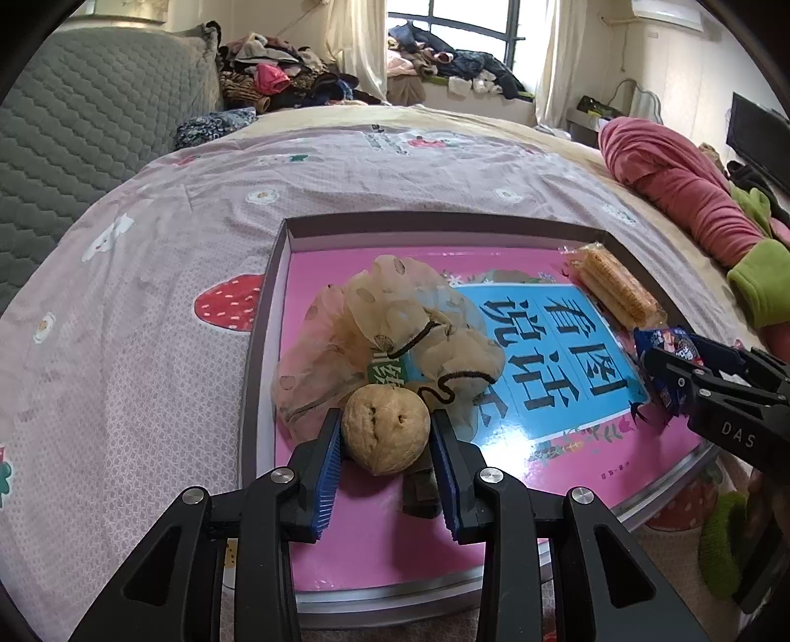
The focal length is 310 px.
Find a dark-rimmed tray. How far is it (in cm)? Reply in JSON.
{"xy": [423, 222], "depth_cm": 22.0}
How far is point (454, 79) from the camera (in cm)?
177.2
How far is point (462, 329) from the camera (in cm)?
12.1
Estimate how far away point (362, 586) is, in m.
0.087
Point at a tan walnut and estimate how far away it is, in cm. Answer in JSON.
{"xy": [385, 437], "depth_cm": 9.9}
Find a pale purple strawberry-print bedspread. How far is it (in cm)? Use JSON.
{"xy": [147, 296], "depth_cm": 17.7}
